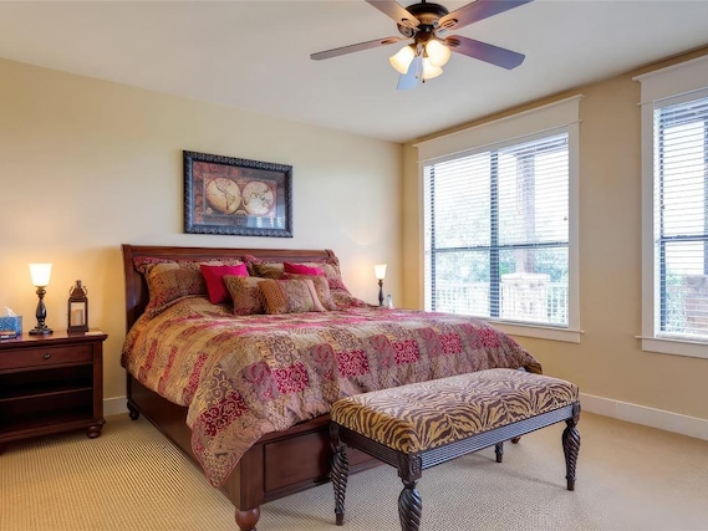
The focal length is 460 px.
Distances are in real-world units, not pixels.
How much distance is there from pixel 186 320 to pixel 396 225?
311cm

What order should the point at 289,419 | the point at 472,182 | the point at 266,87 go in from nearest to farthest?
the point at 289,419
the point at 266,87
the point at 472,182

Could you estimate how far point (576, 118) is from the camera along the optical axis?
3.83m

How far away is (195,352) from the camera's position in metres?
2.42

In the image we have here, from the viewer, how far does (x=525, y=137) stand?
13.9 ft

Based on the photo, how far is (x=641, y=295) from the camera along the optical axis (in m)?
3.43

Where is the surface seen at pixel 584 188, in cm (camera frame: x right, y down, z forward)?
(192, -64, 380)

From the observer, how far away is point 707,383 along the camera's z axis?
3087 millimetres

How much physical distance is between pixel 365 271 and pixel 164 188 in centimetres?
229

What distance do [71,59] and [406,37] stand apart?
2.49 meters

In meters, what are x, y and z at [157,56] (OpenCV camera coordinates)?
(-1.39, -1.48, 3.31)

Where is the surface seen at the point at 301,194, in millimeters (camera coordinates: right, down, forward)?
(-540, -736, 4820)

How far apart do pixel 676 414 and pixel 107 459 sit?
12.5 ft

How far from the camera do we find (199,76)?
12.0ft

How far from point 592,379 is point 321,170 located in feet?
10.7

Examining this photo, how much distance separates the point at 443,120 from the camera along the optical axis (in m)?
4.71

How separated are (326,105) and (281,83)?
1.95 ft

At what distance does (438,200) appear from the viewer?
5235 mm

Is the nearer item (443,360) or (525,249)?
(443,360)

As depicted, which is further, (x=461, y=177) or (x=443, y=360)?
(x=461, y=177)

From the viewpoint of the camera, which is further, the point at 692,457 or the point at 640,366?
the point at 640,366

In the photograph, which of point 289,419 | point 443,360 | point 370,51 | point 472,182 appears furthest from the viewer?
point 472,182

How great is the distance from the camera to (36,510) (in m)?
2.26
